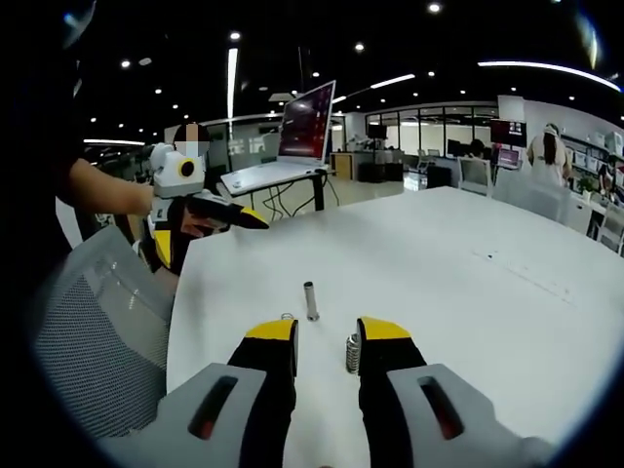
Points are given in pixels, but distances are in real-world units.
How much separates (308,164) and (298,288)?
373mm

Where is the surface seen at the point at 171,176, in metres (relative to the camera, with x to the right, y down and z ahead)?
(-0.203, -0.072, 0.220)

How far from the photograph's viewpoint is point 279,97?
4752 millimetres

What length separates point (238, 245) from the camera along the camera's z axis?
0.478 metres

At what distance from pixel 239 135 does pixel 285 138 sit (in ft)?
17.530

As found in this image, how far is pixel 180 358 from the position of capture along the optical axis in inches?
6.95

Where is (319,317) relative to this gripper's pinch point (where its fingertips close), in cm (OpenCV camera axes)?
(-0.6, 5.3, 13.0)

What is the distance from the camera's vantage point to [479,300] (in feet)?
0.757

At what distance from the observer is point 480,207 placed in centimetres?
63.4

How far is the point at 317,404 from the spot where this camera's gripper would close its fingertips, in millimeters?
101

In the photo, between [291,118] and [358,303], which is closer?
[358,303]

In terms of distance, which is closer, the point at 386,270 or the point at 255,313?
the point at 255,313

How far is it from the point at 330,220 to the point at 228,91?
15.889 feet

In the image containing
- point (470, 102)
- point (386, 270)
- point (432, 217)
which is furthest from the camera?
point (470, 102)

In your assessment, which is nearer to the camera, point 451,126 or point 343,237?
point 343,237

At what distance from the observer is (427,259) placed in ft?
1.173

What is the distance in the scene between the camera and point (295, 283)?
331 millimetres

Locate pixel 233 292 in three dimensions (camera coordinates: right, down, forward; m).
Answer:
(-0.144, 0.104, 0.309)

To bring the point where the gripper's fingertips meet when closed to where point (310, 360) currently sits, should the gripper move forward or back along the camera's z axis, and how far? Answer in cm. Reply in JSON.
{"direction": "forward", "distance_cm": 6.7}

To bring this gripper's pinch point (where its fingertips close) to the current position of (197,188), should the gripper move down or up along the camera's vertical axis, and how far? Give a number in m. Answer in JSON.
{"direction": "up", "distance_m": 0.123}

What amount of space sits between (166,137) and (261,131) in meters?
2.882

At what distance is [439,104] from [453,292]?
6487 millimetres

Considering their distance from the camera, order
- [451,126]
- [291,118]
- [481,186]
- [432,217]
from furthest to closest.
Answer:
[451,126], [481,186], [291,118], [432,217]

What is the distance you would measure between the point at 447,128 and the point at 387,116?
182.2 cm

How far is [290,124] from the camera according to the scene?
67.2 centimetres

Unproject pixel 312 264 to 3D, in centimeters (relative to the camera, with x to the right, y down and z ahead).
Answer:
(-1.5, 6.4, 38.1)

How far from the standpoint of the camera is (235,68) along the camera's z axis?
8.459 ft
